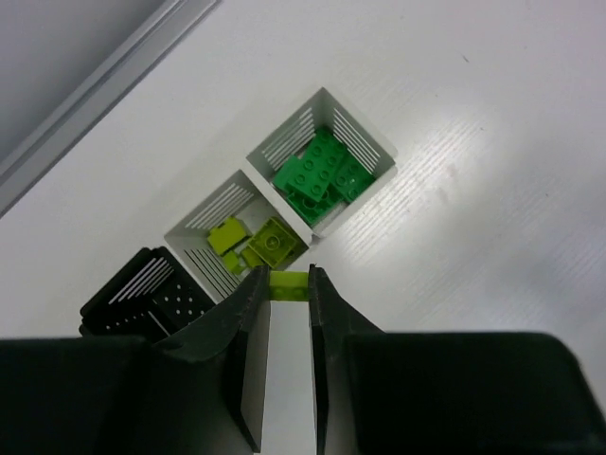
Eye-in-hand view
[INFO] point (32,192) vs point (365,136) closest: point (365,136)
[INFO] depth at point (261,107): 0.367 metres
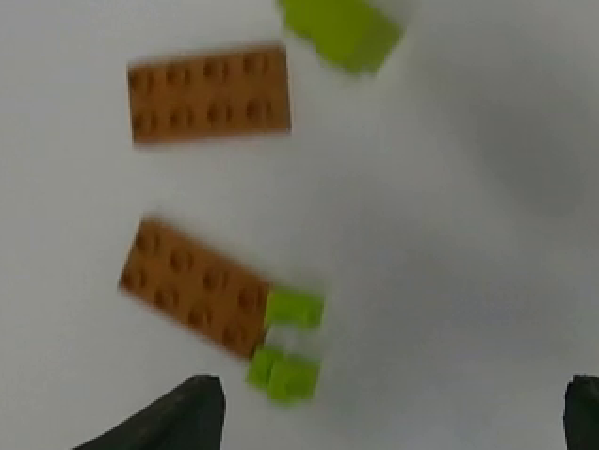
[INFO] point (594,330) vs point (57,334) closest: point (594,330)
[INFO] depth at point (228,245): 0.294 metres
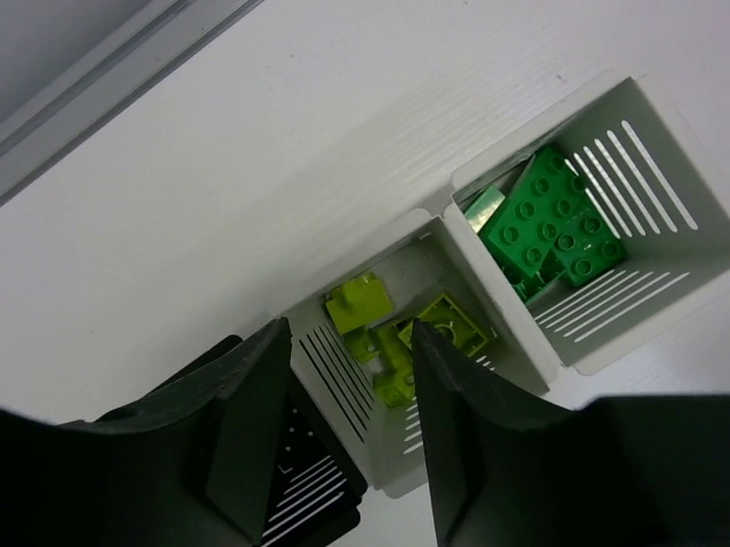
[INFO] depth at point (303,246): 0.270 metres
